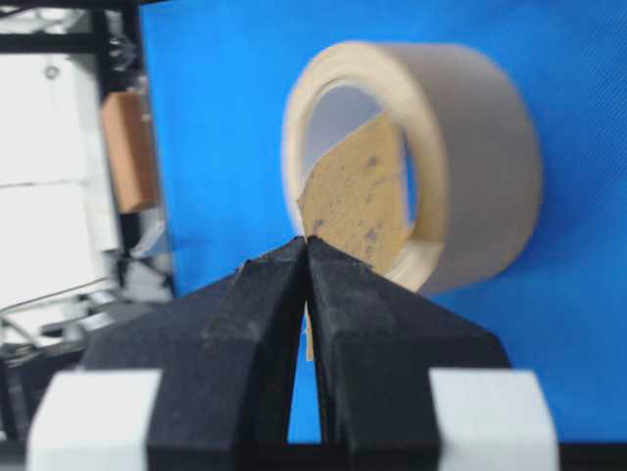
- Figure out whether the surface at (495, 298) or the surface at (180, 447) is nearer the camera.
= surface at (180, 447)
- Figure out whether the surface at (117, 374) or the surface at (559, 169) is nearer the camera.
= surface at (117, 374)
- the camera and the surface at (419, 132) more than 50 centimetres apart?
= No.
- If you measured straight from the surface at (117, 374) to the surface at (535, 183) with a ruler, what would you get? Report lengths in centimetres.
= 19.6
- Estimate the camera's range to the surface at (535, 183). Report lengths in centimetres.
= 23.0
